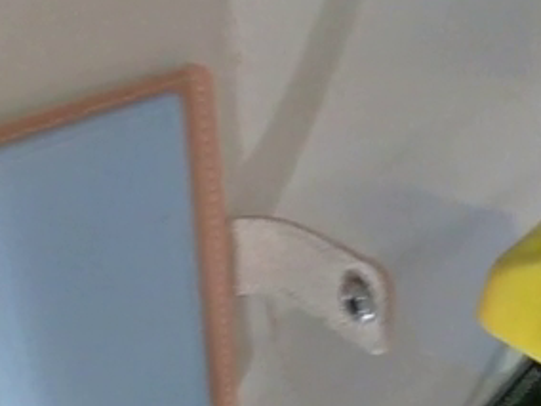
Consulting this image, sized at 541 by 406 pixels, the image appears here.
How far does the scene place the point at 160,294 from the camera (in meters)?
0.16

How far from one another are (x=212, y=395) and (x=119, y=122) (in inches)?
3.06

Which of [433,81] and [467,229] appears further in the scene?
[467,229]

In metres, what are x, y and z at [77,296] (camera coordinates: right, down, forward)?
(-0.037, 0.018, 0.141)

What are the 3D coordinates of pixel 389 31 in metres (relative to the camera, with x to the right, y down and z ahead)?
(0.035, -0.052, 0.232)

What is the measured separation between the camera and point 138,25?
151 mm

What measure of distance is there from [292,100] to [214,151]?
33 mm

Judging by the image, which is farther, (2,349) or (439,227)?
(439,227)

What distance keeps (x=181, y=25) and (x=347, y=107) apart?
0.07 meters

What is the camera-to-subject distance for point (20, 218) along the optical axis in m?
0.13

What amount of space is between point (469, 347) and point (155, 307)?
8.46 inches

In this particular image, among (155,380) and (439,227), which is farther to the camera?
(439,227)

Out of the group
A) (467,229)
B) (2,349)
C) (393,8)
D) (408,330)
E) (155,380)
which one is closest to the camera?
(2,349)

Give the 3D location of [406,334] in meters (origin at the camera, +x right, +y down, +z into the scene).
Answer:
(0.049, 0.048, 0.286)

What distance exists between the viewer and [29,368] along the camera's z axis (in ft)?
0.44

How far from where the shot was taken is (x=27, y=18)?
130 millimetres

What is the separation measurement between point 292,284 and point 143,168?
0.05 m

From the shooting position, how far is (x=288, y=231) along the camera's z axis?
184mm

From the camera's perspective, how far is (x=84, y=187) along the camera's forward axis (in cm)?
13.8

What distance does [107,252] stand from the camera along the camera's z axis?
146 millimetres

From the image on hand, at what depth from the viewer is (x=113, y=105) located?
145mm

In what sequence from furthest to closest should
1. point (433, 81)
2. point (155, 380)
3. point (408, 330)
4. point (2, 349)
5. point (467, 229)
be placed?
point (467, 229) > point (408, 330) > point (433, 81) > point (155, 380) > point (2, 349)

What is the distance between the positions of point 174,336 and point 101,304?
0.084ft
